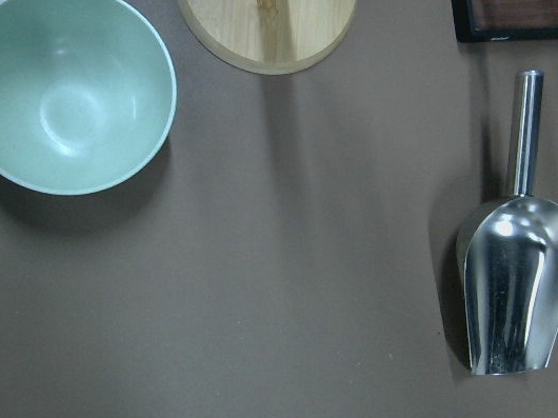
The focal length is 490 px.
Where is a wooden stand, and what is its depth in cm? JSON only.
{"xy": [266, 18], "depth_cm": 37.4}
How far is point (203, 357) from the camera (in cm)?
36.0
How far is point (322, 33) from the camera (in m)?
0.382
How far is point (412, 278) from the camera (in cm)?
39.1
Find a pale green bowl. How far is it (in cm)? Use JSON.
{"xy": [65, 81], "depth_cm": 34.6}
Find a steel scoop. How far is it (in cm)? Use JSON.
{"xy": [507, 241], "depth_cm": 37.1}
